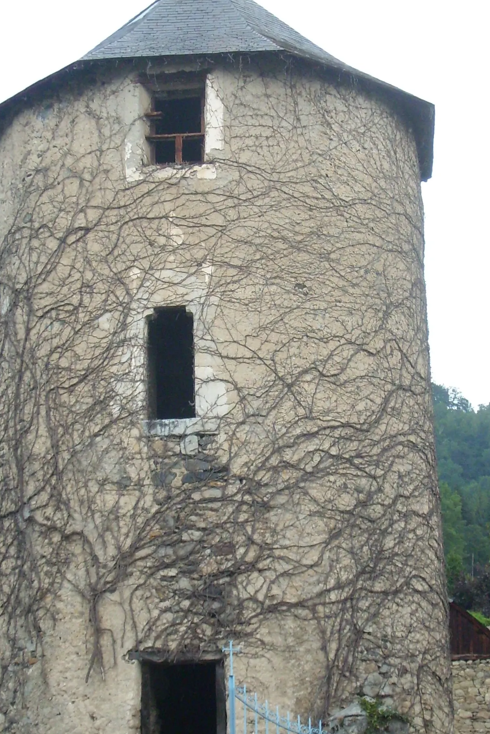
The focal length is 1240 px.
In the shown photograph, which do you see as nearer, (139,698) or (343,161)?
(139,698)

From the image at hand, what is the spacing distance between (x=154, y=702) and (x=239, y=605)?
1.51m

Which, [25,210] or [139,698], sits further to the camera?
[25,210]

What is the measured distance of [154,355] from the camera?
517 inches

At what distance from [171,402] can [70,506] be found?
3567mm

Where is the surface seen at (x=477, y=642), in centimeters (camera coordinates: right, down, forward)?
(416, 493, 2204)

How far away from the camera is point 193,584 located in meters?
11.4

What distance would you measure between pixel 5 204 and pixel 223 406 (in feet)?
11.7

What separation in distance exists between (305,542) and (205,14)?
6.19 m

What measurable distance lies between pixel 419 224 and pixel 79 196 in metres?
3.86

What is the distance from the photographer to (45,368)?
1242cm

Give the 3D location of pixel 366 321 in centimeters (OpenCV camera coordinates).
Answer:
(123, -46, 1262)

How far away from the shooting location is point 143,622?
11.3m

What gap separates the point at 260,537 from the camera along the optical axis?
37.8 ft

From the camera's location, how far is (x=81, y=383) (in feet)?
40.1

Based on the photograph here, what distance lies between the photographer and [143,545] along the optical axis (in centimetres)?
1152

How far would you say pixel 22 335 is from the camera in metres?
12.7

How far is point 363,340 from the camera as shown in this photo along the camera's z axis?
12.5 meters

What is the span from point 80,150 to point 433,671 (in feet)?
21.0

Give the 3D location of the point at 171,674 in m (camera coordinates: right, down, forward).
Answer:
(-0.80, 3.35, 13.32)
